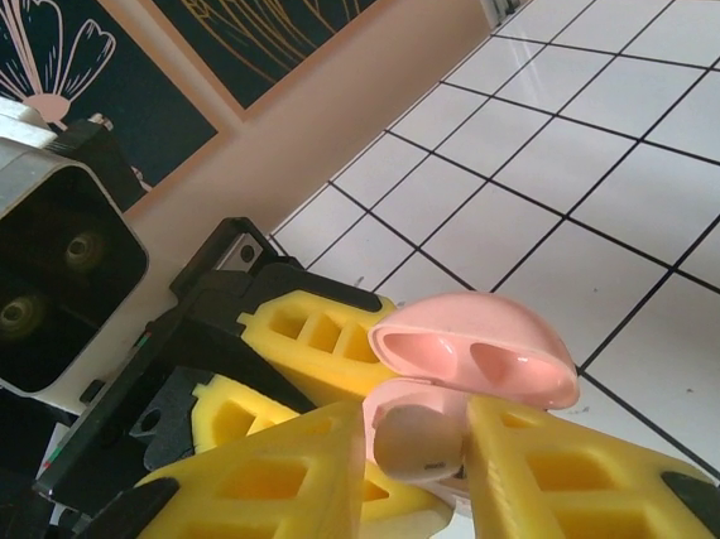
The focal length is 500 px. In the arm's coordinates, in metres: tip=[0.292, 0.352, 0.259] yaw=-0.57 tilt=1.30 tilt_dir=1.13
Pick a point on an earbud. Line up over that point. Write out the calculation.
Earbud: at (420, 441)
Where the gripper would land: (418, 428)
Gap right in the picture ≈ 0.000 m
Gap up in the picture ≈ -0.001 m
Picture right, in the arm's axes = (cos(yaw), sin(yaw)) = (cos(-0.57), sin(-0.57)) = (0.842, -0.540)
Picture up, in the arm's axes = (-sin(yaw), cos(yaw)) = (0.540, 0.842)
Move = gap right × picture right + gap up × picture up = 0.000 × (0.842, -0.540) + (-0.001) × (0.540, 0.842) = (-0.001, -0.001) m
New position = tip + move = (0.292, 0.352) + (-0.001, -0.001) = (0.291, 0.351) m
Length of the move = √((-0.001)² + (-0.001)²) = 0.001 m
Lined up to begin with (within 0.02 m)? 0.001 < 0.02, so yes
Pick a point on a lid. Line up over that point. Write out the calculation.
Lid: at (470, 342)
Where the gripper would land: (418, 428)
Gap right in the picture ≈ 0.013 m
Gap up in the picture ≈ 0.015 m
Picture right, in the arm's axes = (cos(yaw), sin(yaw)) = (cos(-0.57), sin(-0.57)) = (0.842, -0.540)
Picture up, in the arm's axes = (-sin(yaw), cos(yaw)) = (0.540, 0.842)
Move = gap right × picture right + gap up × picture up = 0.013 × (0.842, -0.540) + 0.015 × (0.540, 0.842) = (0.019, 0.006) m
New position = tip + move = (0.292, 0.352) + (0.019, 0.006) = (0.311, 0.358) m
Length of the move = √(0.019² + 0.006²) = 0.01992 m
Lined up to begin with (within 0.02 m)? 0.01992 < 0.02, so yes
